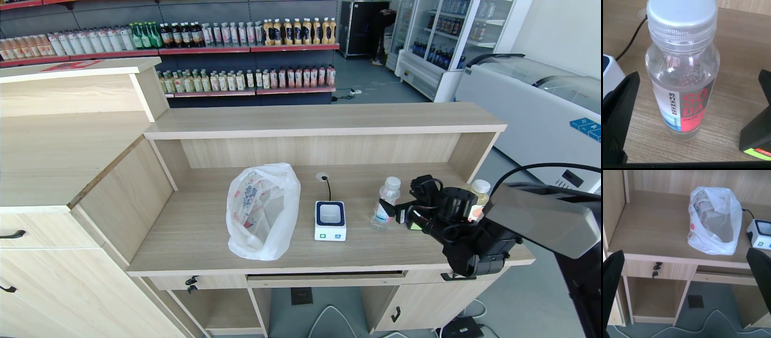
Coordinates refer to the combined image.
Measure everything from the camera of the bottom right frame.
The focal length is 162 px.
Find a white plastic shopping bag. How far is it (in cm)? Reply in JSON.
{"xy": [714, 219], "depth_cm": 64.6}
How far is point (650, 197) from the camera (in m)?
0.734
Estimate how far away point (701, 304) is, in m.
1.098
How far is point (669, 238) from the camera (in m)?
0.573
